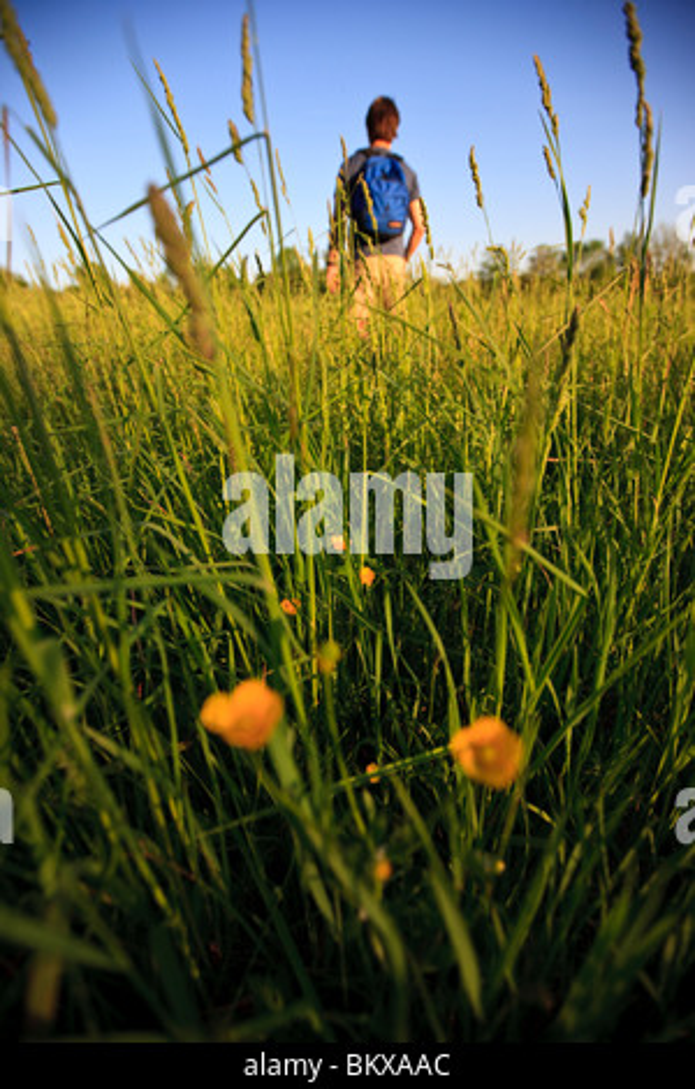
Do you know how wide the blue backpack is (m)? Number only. 0.26
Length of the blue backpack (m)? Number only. 0.40
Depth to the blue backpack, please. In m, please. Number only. 2.69
